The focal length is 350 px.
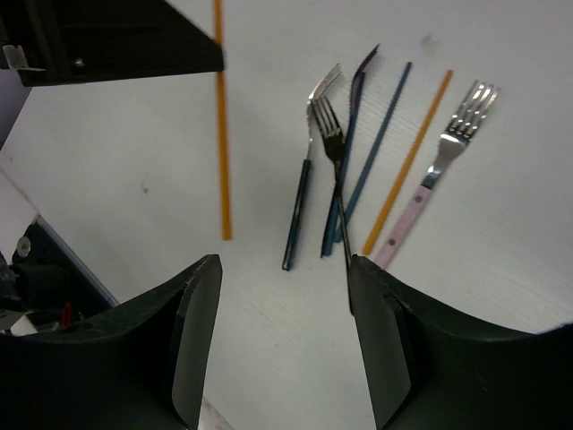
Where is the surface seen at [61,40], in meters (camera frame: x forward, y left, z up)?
(0.162, 0.103, 0.080)

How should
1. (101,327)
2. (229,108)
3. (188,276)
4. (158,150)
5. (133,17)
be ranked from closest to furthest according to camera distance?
(101,327) → (188,276) → (133,17) → (229,108) → (158,150)

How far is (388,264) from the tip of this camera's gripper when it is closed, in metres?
0.207

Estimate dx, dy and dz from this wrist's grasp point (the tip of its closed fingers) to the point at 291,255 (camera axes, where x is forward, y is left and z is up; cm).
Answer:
(21.0, -0.8, -2.2)

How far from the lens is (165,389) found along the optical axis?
83mm

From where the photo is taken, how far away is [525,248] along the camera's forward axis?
29.1cm

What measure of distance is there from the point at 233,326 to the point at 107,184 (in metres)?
0.254

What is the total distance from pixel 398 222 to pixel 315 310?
118 millimetres

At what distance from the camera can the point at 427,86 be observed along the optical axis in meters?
0.328

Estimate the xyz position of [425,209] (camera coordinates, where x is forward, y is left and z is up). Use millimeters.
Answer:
(322, -130, 4)

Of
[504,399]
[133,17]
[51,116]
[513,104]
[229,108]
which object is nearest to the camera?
[504,399]

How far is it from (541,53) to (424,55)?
0.093m

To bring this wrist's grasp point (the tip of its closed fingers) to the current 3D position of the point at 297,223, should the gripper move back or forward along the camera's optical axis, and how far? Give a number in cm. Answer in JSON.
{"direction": "forward", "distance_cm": 20.8}

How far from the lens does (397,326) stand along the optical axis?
83 millimetres

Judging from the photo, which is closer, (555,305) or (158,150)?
(555,305)

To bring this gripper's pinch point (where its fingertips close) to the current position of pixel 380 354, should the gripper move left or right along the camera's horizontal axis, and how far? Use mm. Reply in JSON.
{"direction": "right", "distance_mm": 28}

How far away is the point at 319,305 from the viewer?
351 mm

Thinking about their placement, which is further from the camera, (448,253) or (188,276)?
(448,253)

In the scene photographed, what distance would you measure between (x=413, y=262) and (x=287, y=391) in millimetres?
180

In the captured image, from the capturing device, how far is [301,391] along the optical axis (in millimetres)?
351

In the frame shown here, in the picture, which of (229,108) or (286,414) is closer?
(286,414)

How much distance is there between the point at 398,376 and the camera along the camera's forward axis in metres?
0.083

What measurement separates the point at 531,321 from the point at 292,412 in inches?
9.21

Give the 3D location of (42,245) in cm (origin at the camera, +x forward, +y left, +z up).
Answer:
(49.2, 34.0, -4.6)

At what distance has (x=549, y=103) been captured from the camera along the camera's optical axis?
11.52 inches

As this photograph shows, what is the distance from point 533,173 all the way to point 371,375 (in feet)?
0.889

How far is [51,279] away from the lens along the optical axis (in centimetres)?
44.6
